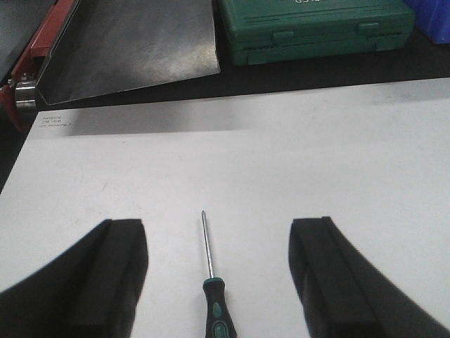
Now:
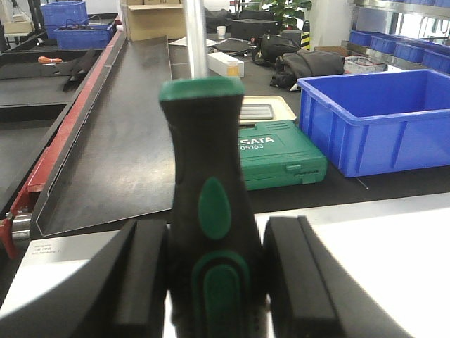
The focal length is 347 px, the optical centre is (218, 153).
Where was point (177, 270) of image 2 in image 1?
moved
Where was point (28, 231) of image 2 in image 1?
[33, 101]
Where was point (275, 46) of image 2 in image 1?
out of view
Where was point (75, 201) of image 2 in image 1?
[85, 65]
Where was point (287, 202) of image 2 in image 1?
[351, 75]
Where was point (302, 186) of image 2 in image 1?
[375, 54]
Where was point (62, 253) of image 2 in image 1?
[74, 127]
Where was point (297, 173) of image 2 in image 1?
[371, 35]
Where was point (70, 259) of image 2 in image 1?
[84, 134]
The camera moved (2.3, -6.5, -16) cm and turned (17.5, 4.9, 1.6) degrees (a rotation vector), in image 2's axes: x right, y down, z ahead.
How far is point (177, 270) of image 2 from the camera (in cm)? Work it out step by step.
In image 1: it moved, so can't triangulate
Depth by eye: about 9.9 cm
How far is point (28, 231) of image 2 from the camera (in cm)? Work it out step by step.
In image 1: (33, 101)
Lens distortion: small
Without the rotation = (33, 101) rotated by (-17.5, -4.9, -1.6) degrees = (-8, 214)
Parallax in x = -8 - 28 = -36 px
Pixels from centre = -8 - 218 = -226 px
Depth = (focal length * move right - pixels from centre * move ahead) / parallax = (347 * 2.3 - (-226) * (-16)) / (-36) = (798.1 - 3616) / (-36) = -2817.9 / (-36) = 78.3 cm
